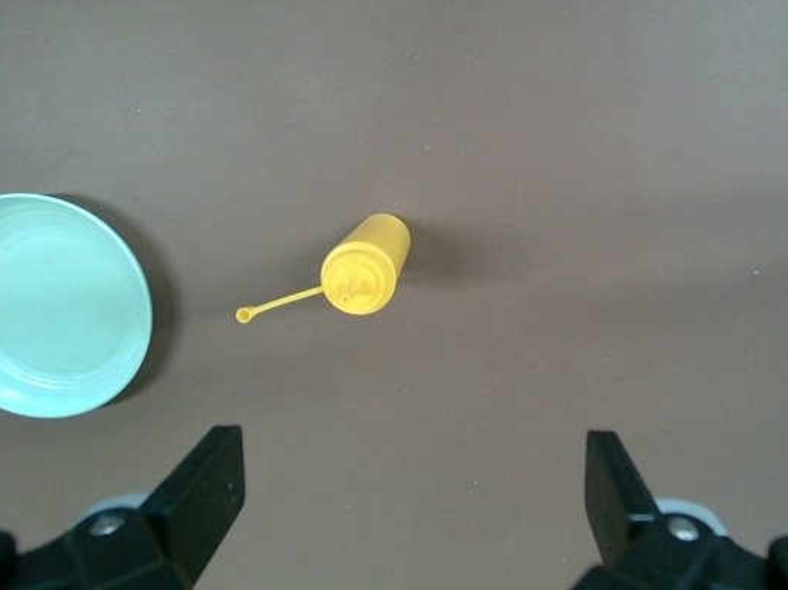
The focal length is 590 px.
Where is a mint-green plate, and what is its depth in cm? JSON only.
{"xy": [59, 288], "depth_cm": 51.0}
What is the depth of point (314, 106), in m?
0.487
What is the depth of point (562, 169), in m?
0.492
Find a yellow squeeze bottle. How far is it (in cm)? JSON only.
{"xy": [361, 269], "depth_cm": 35.7}
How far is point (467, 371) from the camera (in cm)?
52.3
